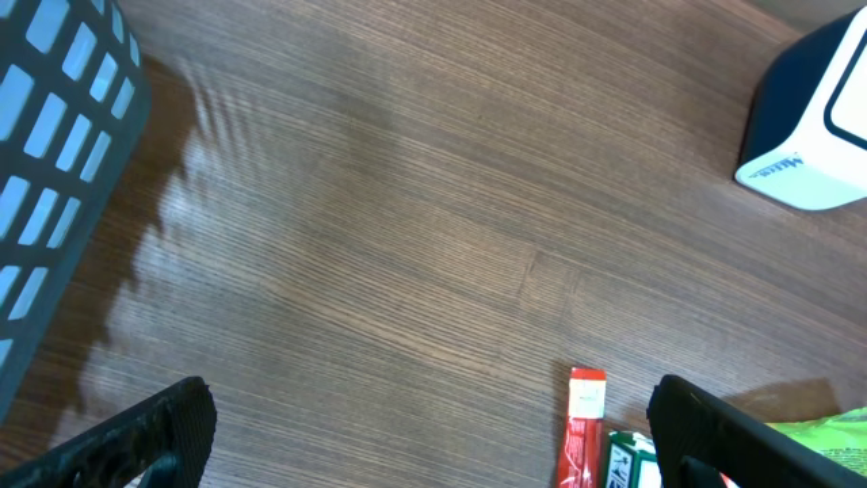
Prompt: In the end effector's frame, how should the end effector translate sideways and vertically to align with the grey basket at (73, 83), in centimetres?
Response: 16 cm left / 5 cm up

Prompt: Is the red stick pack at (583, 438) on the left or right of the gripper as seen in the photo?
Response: right

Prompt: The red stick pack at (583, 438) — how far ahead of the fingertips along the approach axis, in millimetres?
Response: 140 mm

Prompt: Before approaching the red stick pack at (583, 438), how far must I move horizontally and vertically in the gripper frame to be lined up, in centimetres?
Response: 10 cm right / 18 cm down

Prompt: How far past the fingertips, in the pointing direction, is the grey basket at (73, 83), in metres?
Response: 0.13 m

